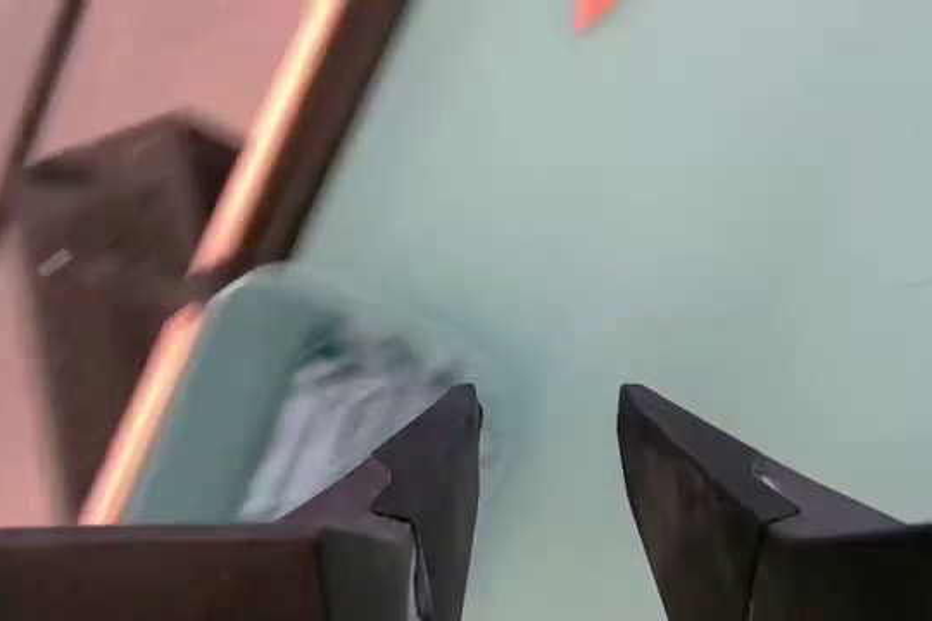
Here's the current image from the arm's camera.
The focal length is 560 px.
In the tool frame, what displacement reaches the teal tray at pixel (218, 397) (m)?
Left 0.106 m / down 0.036 m / forward 0.073 m.
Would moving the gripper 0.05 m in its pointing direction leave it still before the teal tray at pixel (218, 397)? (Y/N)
Y.
